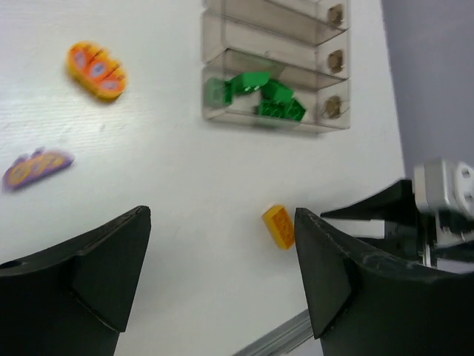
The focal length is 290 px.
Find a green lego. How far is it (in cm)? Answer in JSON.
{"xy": [249, 81], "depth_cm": 39.9}
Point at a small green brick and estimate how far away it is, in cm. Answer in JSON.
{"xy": [218, 90], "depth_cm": 36.2}
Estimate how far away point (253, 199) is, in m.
0.445
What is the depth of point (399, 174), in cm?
64.6
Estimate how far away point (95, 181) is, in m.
0.332
